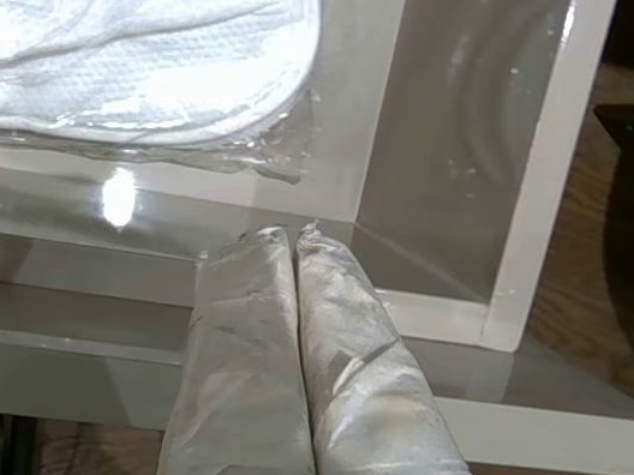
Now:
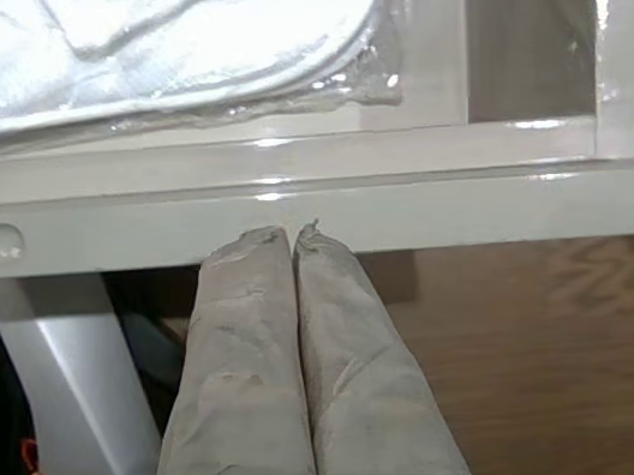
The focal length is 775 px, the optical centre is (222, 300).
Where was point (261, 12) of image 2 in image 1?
[184, 69]
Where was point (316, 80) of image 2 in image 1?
[221, 144]
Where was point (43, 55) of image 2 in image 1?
out of view
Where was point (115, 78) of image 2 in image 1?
[11, 92]
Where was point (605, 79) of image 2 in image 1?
[507, 279]
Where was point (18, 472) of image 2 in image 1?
out of view
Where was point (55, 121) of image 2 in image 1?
out of view
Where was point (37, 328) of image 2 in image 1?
out of view
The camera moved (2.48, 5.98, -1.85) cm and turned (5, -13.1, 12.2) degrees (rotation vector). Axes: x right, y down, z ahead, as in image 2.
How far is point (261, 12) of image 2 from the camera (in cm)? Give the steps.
Match in image 1: (184, 69)
Lens distortion: small
Corrected for the turn = (184, 69) rotated by (-5, 13.1, -12.2) degrees = (320, 133)
Disparity in y = 133 − 12 = 121 px
Pixels from centre = 133 − 300 = -167 px
Depth = (focal length × move down − pixels from centre × move ahead) ÷ disparity = (775 × 5.98 − (-167) × (-1.85)) ÷ 121 = (4634.5 − 308.95) ÷ 121 = 4325.55 ÷ 121 = 35.7 cm
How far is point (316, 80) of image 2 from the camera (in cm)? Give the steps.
Match in image 1: (221, 144)
Lens distortion: small
Corrected for the turn = (221, 144) rotated by (-5, 13.1, -12.2) degrees = (372, 195)
Disparity in y = 195 − 80 = 115 px
Pixels from centre = 195 − 300 = -105 px
Depth = (focal length × move down − pixels from centre × move ahead) ÷ disparity = (775 × 5.98 − (-105) × (-1.85)) ÷ 115 = (4634.5 − 194.25) ÷ 115 = 4440.25 ÷ 115 = 38.6 cm
